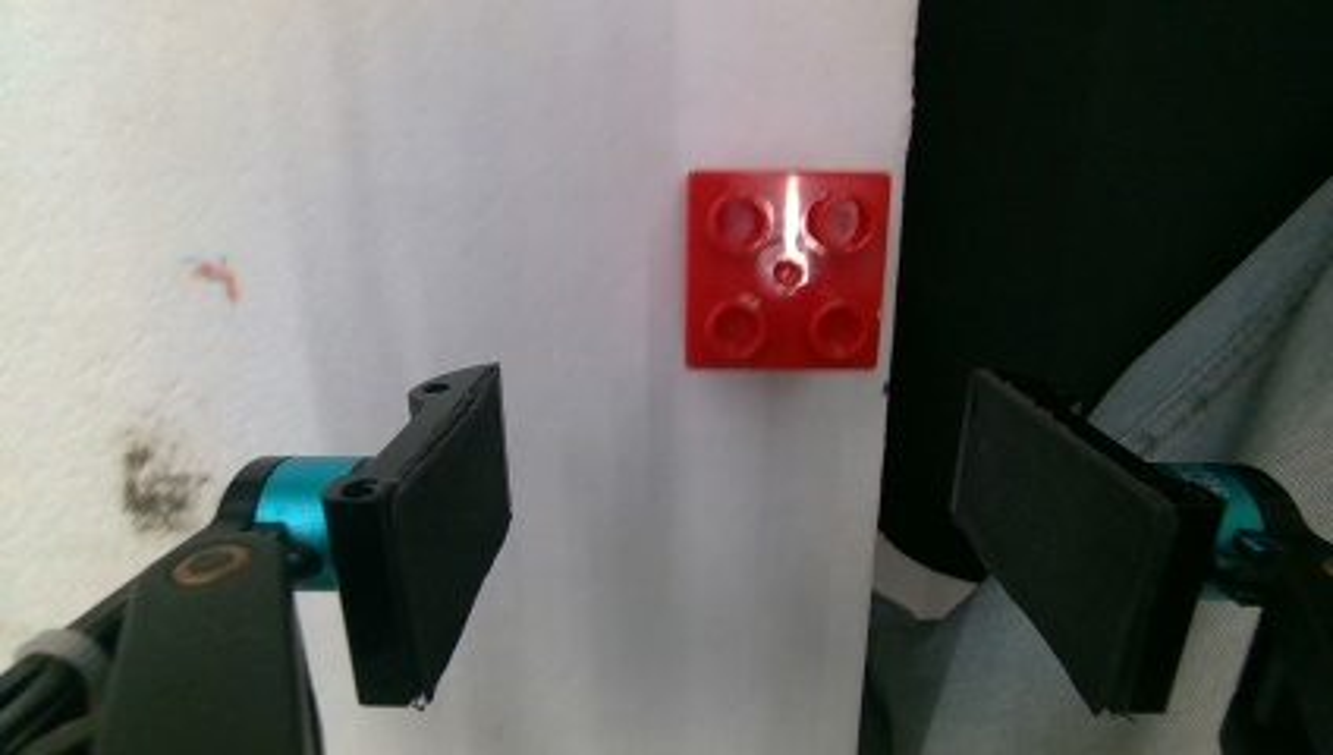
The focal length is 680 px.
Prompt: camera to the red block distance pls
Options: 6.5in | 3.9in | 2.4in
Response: 3.9in

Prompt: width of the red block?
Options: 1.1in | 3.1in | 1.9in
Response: 1.1in

